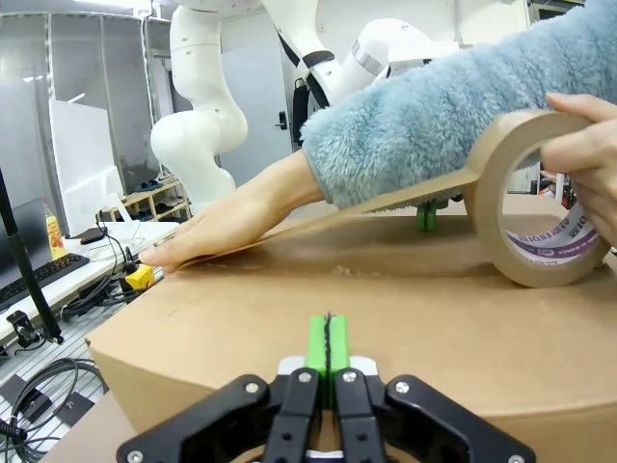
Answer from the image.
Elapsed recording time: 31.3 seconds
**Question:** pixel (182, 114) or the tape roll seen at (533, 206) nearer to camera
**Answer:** tape roll seen at (533, 206)

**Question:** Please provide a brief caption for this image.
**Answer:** Taping a cardboard box by hand

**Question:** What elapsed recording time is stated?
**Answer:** 31.3 seconds

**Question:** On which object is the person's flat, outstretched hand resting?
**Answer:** On the cardboard box

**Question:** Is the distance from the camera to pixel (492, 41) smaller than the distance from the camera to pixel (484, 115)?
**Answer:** no

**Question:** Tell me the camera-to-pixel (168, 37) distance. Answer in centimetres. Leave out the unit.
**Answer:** 318.8

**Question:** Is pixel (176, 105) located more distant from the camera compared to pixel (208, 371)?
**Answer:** yes

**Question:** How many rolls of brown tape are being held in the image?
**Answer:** There is one roll of brown tape being held.

